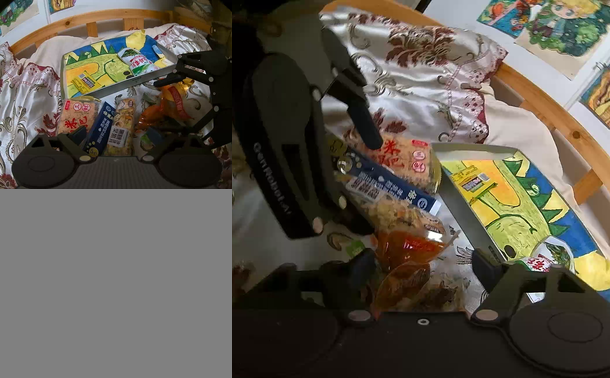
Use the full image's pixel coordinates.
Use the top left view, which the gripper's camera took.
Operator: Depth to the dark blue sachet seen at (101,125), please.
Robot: 7.4 in
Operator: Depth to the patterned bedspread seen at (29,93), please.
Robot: 8.3 in
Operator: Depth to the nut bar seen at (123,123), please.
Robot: 6.9 in
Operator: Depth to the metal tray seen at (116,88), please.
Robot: 10.1 in
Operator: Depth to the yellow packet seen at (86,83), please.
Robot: 10.9 in
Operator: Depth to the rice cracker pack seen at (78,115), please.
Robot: 7.8 in
